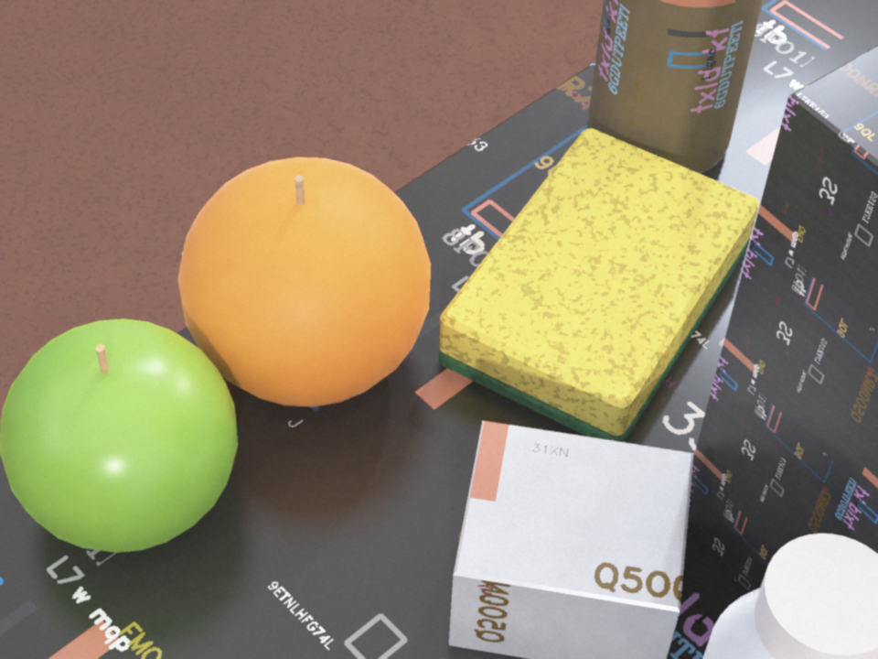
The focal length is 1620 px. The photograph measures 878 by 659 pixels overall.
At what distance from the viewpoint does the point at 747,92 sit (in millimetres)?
619

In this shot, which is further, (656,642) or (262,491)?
(262,491)

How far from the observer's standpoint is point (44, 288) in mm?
1433

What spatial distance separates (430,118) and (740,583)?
1.136 metres

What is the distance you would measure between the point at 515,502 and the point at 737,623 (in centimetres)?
9.4

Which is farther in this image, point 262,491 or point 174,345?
point 262,491

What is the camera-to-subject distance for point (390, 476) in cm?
50.6

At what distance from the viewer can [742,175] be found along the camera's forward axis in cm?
59.1

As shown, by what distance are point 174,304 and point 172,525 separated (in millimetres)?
982

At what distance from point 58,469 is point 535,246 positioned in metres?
0.176

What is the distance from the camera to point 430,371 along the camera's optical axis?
532 mm

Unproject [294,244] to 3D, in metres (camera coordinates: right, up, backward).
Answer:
(-0.042, 0.025, -0.471)

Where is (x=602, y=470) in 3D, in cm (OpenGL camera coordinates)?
(4.6, -4.0, -45.9)

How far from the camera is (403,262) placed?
1.590ft

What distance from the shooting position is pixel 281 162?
0.497m

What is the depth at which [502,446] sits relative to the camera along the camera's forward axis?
1.520 feet

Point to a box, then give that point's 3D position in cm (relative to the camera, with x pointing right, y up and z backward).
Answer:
[571,546], at (3.6, -6.0, -44.3)
